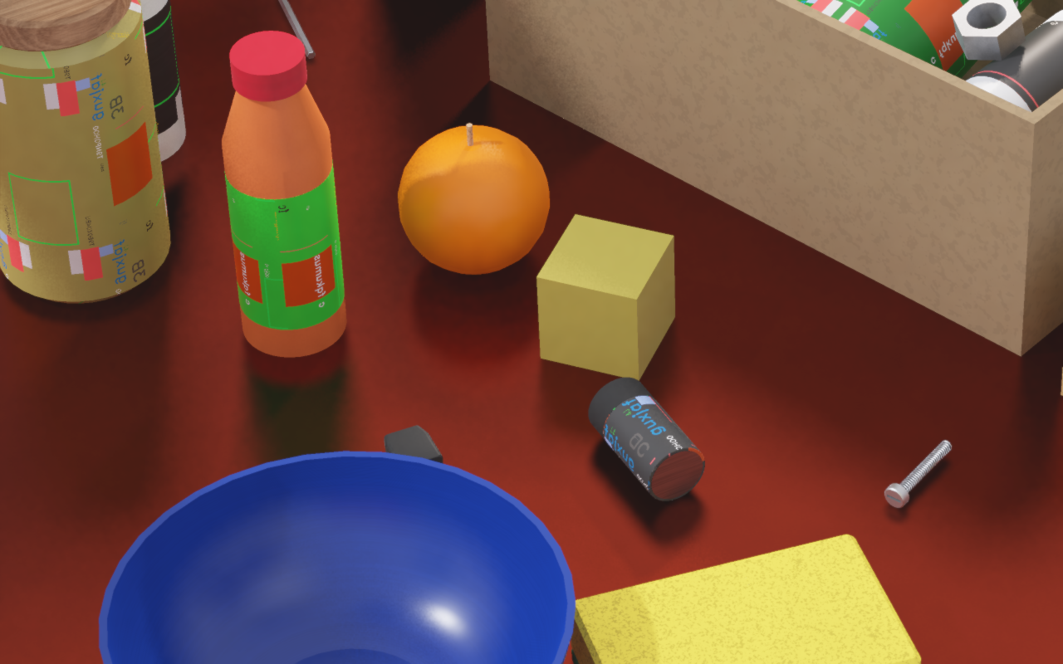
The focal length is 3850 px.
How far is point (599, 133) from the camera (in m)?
1.710
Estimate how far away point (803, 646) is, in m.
1.420
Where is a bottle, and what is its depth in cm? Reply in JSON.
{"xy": [281, 201], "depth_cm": 155.0}
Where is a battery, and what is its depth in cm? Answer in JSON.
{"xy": [646, 439], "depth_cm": 151.9}
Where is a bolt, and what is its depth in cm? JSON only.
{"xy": [903, 489], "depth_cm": 151.5}
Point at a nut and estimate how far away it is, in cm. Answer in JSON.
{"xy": [992, 37], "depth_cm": 159.5}
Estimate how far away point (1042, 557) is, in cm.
149.5
